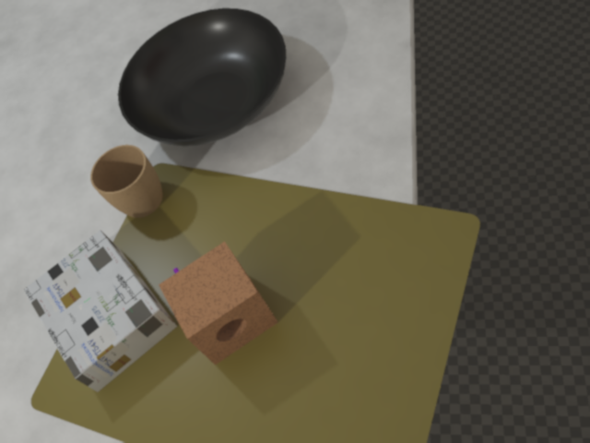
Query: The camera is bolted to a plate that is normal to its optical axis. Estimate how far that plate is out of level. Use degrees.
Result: 34°
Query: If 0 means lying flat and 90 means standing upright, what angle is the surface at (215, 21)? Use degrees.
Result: 61°
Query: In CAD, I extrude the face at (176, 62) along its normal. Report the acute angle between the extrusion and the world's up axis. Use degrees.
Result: 38°
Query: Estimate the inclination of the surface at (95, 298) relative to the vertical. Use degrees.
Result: 90°
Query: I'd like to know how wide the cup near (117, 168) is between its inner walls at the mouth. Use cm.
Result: 5 centimetres
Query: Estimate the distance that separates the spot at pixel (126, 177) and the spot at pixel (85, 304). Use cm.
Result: 15 centimetres
